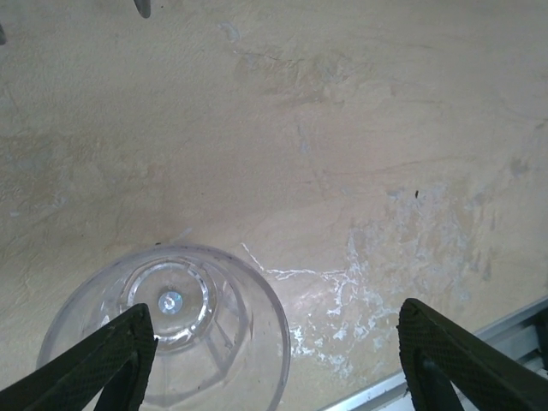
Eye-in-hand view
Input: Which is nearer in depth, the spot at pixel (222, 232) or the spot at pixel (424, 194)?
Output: spot at pixel (222, 232)
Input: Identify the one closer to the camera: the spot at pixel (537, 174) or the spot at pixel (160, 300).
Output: spot at pixel (160, 300)
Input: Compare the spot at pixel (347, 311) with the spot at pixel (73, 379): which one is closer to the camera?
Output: spot at pixel (73, 379)
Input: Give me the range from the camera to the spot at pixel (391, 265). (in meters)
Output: 0.250
